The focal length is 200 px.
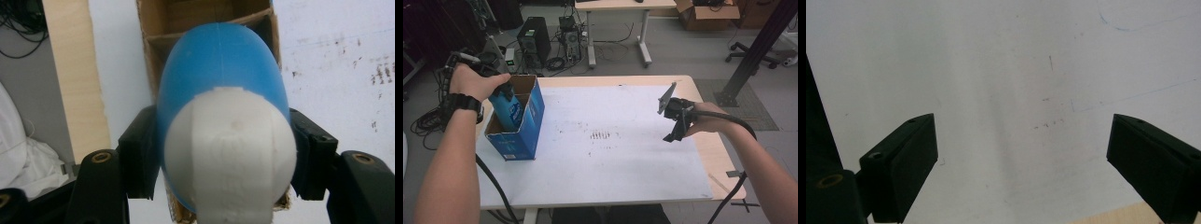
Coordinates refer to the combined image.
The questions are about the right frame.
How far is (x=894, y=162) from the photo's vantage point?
0.209 feet

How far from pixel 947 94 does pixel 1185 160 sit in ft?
0.621

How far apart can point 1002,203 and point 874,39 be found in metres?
0.215

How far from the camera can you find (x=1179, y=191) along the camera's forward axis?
62 mm

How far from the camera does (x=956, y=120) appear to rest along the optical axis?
212 mm

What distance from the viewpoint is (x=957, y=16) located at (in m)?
0.205

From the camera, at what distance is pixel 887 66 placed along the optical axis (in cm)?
20.3

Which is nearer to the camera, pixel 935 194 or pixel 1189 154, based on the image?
pixel 1189 154

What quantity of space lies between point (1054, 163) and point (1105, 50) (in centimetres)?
13.5

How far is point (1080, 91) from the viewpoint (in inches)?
8.61

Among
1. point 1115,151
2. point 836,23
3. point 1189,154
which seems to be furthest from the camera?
point 836,23

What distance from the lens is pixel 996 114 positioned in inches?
8.43

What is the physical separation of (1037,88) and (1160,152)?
0.502ft

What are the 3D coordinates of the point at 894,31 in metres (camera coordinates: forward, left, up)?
(0.201, 0.108, 0.080)

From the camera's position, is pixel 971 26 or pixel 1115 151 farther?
pixel 971 26

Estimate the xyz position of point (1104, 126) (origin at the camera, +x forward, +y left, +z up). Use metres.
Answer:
(0.223, -0.112, -0.016)

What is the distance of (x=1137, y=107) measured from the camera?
22.4 cm
